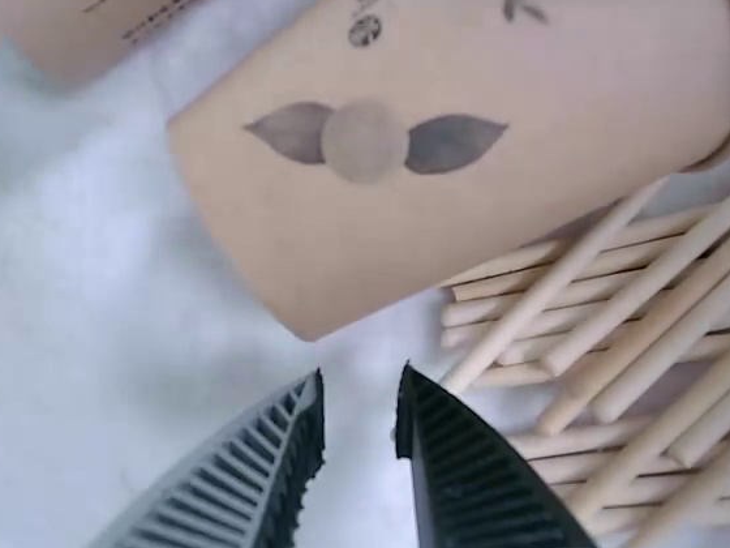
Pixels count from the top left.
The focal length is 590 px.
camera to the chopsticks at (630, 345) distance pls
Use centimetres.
13.7
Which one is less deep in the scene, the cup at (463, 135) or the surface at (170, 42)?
cup at (463, 135)
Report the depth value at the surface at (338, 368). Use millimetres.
141
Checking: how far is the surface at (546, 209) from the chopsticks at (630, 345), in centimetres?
5.1
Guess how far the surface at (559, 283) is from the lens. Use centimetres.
13.9
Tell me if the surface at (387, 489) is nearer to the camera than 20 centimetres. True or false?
true
